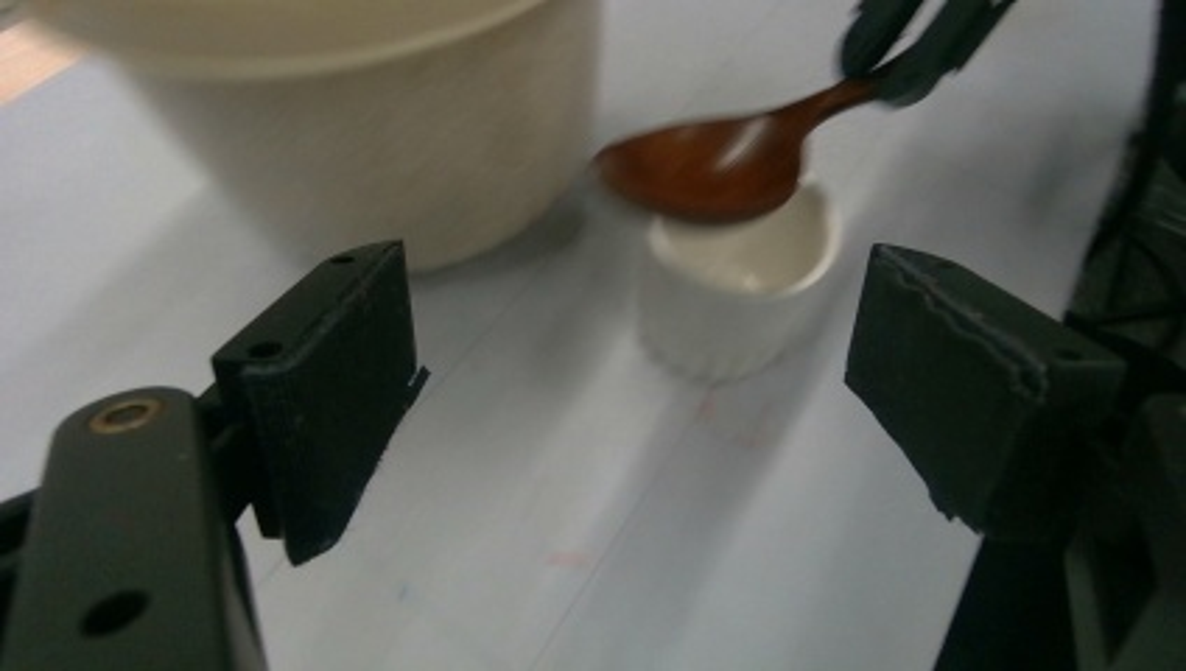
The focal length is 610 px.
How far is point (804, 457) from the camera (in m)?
0.232
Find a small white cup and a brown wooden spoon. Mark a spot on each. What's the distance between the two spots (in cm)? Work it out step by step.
Small white cup: pixel (723, 308), depth ≈ 19.8 cm
Brown wooden spoon: pixel (706, 171), depth ≈ 18.9 cm
Offset in the image plane ≈ 4.3 cm
Depth offset = 19.8 − 18.9 = 0.9 cm
Straight-line distance = √(offset in the image plane² + depth offset²) = √(4.3² + 0.9²) = 4.4 cm
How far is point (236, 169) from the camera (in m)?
0.199
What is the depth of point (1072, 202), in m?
0.294
